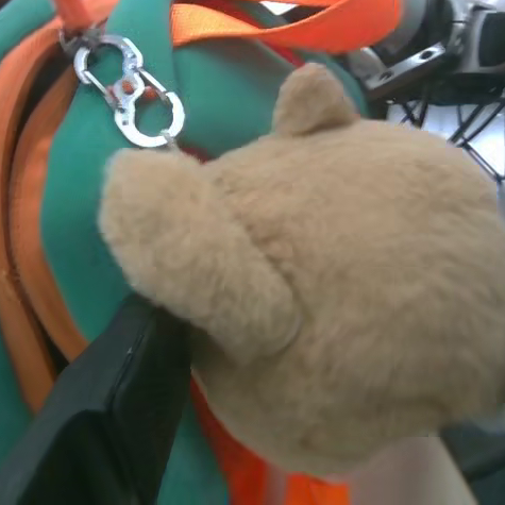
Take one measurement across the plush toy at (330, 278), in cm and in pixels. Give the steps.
Actual span ~ 6.5 cm
Edge pixels: (264, 137), (404, 436)
Apparent span = sqrt((404 - 264)**2 + (436 - 137)**2) = 330 px
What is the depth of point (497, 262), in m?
0.07
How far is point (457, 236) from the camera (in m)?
0.07
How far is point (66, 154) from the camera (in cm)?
10.0
